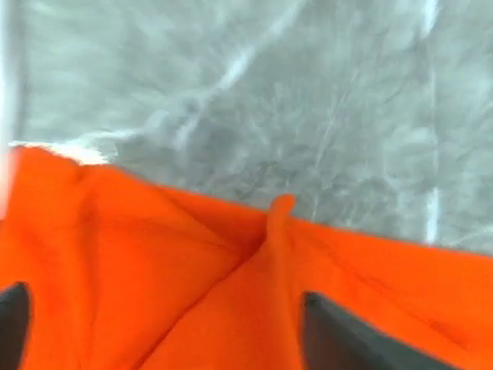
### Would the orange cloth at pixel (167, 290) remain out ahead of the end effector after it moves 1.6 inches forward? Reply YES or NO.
YES.

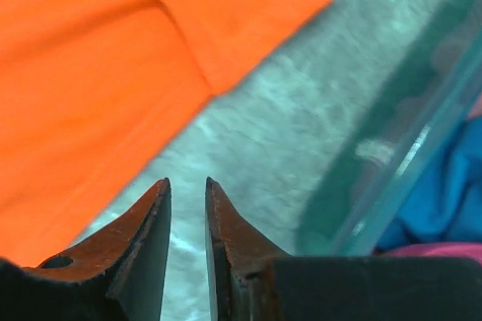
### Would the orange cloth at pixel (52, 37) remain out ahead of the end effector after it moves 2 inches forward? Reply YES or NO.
YES.

